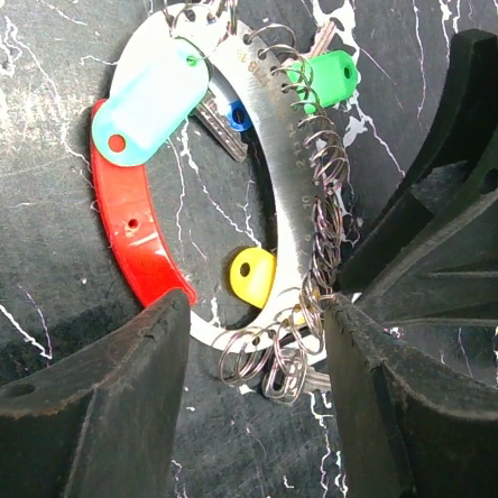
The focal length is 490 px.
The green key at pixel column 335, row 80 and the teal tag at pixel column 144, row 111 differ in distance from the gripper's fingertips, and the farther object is the green key.
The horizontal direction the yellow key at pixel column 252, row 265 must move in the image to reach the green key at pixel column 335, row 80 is right.
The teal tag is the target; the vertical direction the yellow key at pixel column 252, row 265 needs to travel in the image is up.
